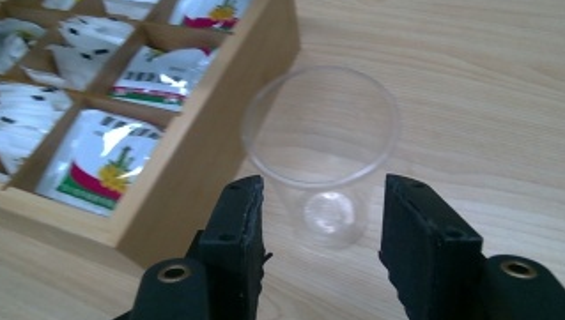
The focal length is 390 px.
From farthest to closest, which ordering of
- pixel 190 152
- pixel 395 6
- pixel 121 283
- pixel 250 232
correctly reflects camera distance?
pixel 395 6
pixel 121 283
pixel 190 152
pixel 250 232

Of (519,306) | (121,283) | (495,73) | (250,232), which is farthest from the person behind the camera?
(495,73)

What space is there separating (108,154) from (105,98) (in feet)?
0.14

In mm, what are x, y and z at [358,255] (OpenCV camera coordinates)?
(47, 59, 231)

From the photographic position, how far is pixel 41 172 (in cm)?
21.9

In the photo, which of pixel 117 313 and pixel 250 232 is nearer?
pixel 250 232

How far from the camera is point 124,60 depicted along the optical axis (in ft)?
0.85

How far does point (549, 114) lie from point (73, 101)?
1.052ft

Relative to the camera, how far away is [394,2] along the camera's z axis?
361 mm

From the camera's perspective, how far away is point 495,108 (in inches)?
11.00

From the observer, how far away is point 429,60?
1.034ft

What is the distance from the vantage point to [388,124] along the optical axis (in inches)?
6.87

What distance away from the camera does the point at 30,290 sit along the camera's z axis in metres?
0.25

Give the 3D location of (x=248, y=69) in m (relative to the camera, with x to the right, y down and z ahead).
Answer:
(-0.022, -0.060, 0.259)

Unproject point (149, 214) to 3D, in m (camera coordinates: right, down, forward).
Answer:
(-0.066, 0.027, 0.191)

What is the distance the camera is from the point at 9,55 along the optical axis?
279 mm

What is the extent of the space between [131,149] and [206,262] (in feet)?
0.52

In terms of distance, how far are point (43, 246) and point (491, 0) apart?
16.28 inches

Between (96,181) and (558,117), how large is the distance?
1.001 ft

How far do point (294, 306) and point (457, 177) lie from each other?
136 millimetres

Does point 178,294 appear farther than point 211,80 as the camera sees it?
No

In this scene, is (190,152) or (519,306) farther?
(190,152)

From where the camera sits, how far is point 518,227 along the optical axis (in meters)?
0.23
